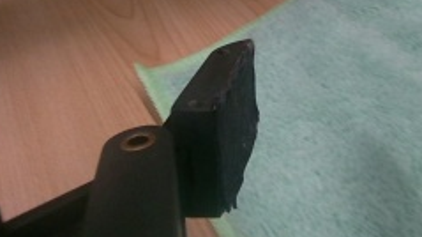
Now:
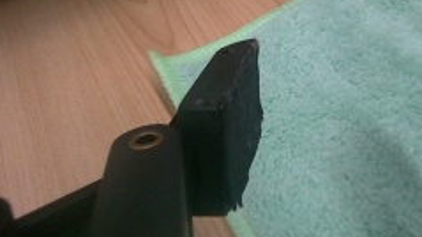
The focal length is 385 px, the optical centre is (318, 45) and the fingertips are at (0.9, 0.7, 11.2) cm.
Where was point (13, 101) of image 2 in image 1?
[6, 115]
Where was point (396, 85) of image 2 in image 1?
[365, 88]
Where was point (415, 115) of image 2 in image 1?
[382, 115]
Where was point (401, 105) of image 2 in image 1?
[369, 105]
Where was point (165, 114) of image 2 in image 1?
[150, 122]
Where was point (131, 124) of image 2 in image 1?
[120, 130]
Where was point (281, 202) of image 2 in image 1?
[257, 198]
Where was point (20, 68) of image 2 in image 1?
[13, 83]
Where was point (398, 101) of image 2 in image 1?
[366, 102]
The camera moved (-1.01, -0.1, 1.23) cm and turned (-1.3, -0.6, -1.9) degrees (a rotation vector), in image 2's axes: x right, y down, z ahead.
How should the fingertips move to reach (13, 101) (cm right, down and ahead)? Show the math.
Same point in image 1: (6, 115)
Lens distortion: small
Corrected for the turn = (6, 115) rotated by (1.3, 0.6, 1.9) degrees = (12, 95)
Disparity in y = 95 - 101 = -6 px, too small to triangulate
Depth by eye ≈ 17.2 cm
Right of the camera ≈ -13.8 cm
Down from the camera ≈ 2.5 cm
From the fingertips = (right, down, depth) - fingertips = (-13.8, 2.5, 17.2) - (0.9, 0.7, 11.2) = (-14.7, 1.8, 6.0) cm
Between the fingers? no
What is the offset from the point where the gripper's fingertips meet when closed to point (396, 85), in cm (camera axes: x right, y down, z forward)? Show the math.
Same point in image 1: (365, 88)
Lens distortion: small
Corrected for the turn = (365, 88) rotated by (1.3, 0.6, 1.9) degrees = (368, 81)
Disparity in x = 368 - 396 = -28 px
Pixels from centre = 368 - 318 = 50 px
Depth = (focal length × move right - pixels from centre × move ahead) / disparity = (385 × (-1.01) - 50 × 1.23) / (-28) = (-388.85 - 61.5) / (-28) = -450.35 / (-28) = 16.1 cm
Right of the camera = (x - centre x) × depth / focal length = (396 - 318) × 16.1 / 385 = 3.3 cm
Down from the camera = (y - centre y) × depth / focal length = (85 - 45) × 16.1 / 385 = 1.7 cm
From the fingertips = (right, down, depth) - fingertips = (3.3, 1.7, 16.1) - (0.9, 0.7, 11.2) = (2.4, 1.0, 4.9) cm
Between the fingers? no
